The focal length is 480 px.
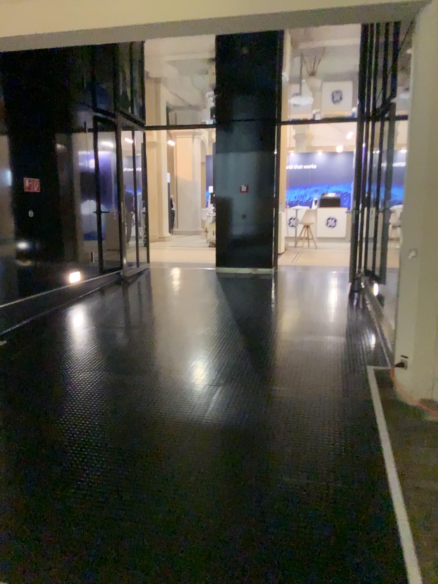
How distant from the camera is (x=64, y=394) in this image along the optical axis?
3701 mm

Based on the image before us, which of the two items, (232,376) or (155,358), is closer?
(232,376)

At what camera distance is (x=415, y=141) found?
369 cm

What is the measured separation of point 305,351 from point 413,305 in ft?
3.77

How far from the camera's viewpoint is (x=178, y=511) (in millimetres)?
2367

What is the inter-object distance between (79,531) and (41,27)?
3916mm

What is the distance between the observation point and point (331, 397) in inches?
143

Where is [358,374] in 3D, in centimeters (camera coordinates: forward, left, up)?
(402, -117, -74)

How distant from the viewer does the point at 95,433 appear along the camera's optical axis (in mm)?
3104

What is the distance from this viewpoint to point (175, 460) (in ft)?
9.21

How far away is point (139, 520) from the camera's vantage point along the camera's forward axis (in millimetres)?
2336

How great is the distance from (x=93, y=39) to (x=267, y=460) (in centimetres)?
363

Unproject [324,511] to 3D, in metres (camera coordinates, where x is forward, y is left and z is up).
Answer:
(2.37, -0.52, -1.11)

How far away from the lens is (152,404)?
356 centimetres

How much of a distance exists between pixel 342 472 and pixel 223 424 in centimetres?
86

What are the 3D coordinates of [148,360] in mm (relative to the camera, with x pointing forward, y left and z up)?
(4398, 639, -685)

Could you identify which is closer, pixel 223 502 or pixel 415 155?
pixel 223 502

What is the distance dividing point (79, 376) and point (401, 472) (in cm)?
257

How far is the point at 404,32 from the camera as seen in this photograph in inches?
145

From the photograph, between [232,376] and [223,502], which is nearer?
[223,502]

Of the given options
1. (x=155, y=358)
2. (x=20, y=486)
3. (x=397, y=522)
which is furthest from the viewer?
(x=155, y=358)

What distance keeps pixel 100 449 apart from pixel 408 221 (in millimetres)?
2848

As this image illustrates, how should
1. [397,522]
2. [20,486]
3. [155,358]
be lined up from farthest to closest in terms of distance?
[155,358]
[20,486]
[397,522]
